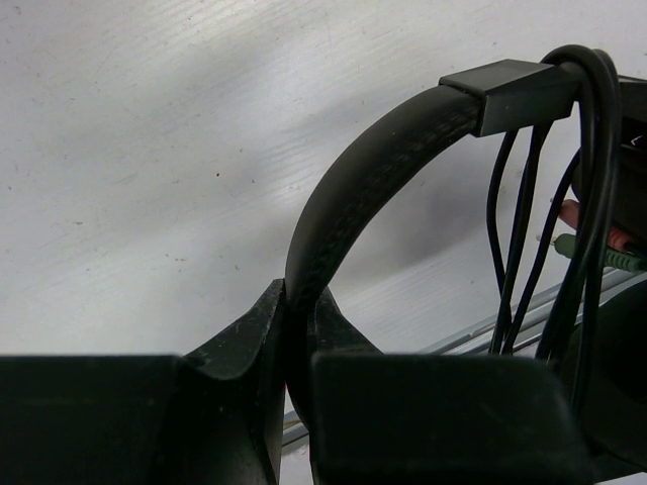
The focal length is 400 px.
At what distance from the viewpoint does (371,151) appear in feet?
0.330

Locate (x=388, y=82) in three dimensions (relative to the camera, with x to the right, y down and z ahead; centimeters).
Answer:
(3.9, -8.8, 21.3)

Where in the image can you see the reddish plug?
(572, 214)

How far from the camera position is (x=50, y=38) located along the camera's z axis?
0.573 ft

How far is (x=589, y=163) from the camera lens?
96 millimetres

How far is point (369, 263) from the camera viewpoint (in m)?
0.263

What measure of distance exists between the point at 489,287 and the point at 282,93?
0.204 meters

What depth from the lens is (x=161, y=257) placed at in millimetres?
231

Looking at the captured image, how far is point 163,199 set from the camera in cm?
21.6

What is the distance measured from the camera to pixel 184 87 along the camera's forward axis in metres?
0.194

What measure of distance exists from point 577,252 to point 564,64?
4.8cm

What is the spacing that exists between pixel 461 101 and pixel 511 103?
0.037ft

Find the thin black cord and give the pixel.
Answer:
[521, 232]

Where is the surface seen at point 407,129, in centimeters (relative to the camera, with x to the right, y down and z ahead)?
(2.2, -2.8, 9.6)

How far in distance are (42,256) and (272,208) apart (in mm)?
129

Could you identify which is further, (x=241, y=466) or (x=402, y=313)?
(x=402, y=313)

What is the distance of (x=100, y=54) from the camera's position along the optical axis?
181mm

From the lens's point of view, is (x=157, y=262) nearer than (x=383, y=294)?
Yes

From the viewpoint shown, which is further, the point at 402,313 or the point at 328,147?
the point at 402,313

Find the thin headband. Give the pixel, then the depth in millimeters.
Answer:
[354,193], 99 millimeters
